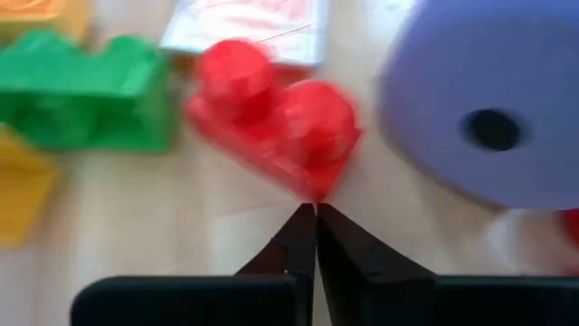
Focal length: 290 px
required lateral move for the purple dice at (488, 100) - right
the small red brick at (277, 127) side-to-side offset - left by 1.5 centimeters
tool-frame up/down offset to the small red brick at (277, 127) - up by 3.3 centimeters
